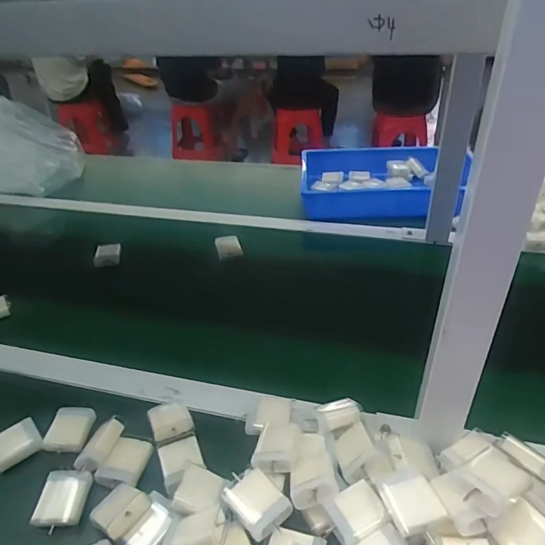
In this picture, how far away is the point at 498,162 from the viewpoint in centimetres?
29.2

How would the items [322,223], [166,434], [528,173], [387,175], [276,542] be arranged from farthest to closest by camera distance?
[387,175], [322,223], [166,434], [276,542], [528,173]

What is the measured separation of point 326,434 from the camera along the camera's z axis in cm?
46.7

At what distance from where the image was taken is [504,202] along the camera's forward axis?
0.996 feet

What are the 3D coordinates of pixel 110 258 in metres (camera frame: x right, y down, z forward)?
(-0.279, -0.024, 0.786)

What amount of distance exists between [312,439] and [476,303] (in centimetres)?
21.5

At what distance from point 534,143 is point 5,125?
1.198 metres

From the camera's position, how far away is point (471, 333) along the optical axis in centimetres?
37.0

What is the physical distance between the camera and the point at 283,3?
0.322 m

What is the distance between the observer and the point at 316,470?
1.398 feet

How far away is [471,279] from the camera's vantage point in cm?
34.3

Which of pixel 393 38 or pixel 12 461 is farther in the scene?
pixel 12 461

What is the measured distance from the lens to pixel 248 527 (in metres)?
0.382

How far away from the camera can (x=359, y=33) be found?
31.1 cm

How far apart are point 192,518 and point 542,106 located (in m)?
0.413

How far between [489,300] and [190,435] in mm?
323

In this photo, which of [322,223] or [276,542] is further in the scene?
[322,223]

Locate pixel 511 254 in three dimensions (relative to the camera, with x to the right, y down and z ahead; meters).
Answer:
(0.168, -0.013, 0.322)

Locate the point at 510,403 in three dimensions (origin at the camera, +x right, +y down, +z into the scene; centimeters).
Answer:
(28.8, 15.9, 55.2)

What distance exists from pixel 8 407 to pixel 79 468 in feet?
1.792

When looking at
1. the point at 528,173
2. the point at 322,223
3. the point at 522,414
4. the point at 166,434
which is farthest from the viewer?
the point at 322,223

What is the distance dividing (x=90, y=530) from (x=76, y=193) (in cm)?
88.3

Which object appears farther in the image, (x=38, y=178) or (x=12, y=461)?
(x=38, y=178)
